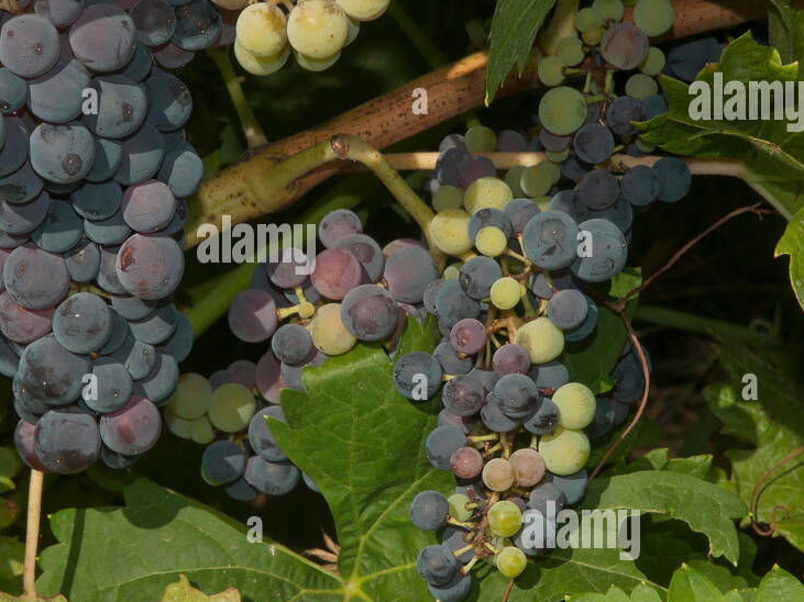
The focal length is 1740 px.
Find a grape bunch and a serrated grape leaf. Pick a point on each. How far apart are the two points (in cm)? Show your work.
Grape bunch: pixel (536, 300), depth ≈ 39.3 cm
Serrated grape leaf: pixel (370, 582), depth ≈ 42.8 cm
Difference in the image plane ≈ 7.8 cm
Depth difference = 42.8 - 39.3 = 3.5 cm
Total distance = √(difference in the image plane² + depth difference²) = √(7.8² + 3.5²) = 8.5 cm
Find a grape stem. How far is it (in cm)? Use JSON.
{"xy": [32, 531], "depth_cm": 39.9}
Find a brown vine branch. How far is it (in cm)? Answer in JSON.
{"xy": [400, 122], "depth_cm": 40.6}
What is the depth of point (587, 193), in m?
0.39
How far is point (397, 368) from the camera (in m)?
0.39
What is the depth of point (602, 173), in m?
0.39
